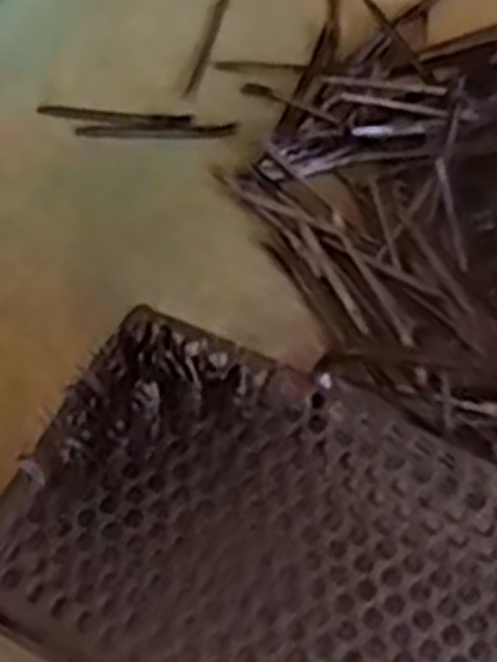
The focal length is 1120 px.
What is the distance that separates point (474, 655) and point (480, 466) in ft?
0.238

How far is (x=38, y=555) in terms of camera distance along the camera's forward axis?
1.496ft

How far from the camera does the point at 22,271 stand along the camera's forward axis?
2.005 feet

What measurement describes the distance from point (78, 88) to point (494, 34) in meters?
0.256

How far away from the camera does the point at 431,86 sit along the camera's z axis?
65.2 cm

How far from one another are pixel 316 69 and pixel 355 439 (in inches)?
11.07

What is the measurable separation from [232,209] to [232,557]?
23.4 centimetres

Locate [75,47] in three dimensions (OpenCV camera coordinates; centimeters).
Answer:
(-10.7, -17.5, 67.4)

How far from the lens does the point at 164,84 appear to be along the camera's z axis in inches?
26.11

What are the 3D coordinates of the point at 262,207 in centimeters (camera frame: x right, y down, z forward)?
(0.8, -6.9, 61.8)

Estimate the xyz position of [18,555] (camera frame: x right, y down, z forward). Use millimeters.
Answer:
(-92, 89, 458)

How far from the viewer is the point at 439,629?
0.434 metres

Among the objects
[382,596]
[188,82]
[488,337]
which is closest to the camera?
[382,596]

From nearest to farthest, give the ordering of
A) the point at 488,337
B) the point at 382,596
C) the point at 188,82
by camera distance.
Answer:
the point at 382,596 < the point at 488,337 < the point at 188,82

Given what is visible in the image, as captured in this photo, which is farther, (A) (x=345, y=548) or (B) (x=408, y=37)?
(B) (x=408, y=37)

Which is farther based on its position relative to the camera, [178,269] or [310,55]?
[310,55]

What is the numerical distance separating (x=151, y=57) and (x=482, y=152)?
212 millimetres

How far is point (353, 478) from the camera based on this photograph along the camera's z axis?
0.463m

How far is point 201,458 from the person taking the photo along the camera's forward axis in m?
0.472

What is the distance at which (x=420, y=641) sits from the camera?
43.2cm

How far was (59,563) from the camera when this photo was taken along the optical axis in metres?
0.455

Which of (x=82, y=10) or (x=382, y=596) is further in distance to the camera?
(x=82, y=10)

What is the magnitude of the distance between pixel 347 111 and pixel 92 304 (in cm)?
18.7
